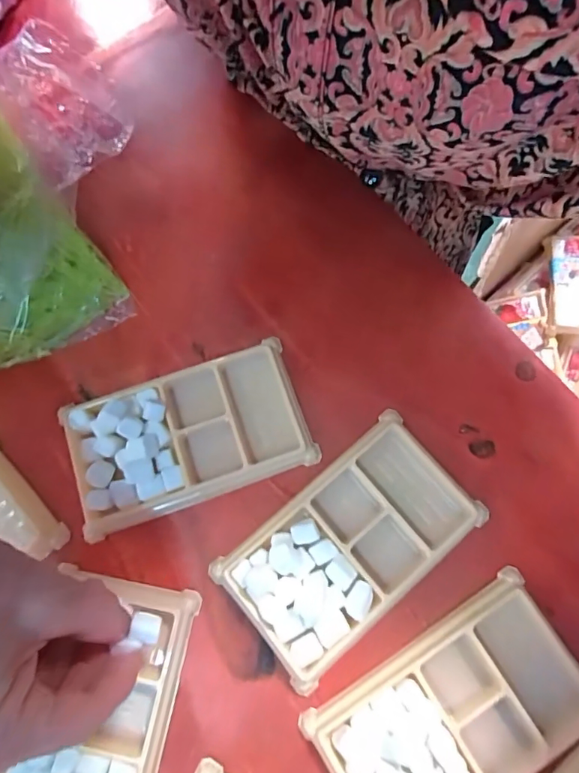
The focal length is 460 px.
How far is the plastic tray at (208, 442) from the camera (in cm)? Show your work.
Opposite edges: (75, 477), (297, 397)
Actual span ~ 13.5 cm
Apparent span = sqrt((297 - 75)**2 + (477 - 397)**2) = 236 px
Depth = focal length * actual span / apparent span = 460 * 13.5 / 236 = 26.3 cm
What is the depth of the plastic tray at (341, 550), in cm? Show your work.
Opposite edges: (258, 631), (438, 462)
Actual span ~ 13.4 cm
Apparent span = sqrt((438 - 258)**2 + (631 - 462)**2) = 247 px
Depth = focal length * actual span / apparent span = 460 * 13.4 / 247 = 25.0 cm
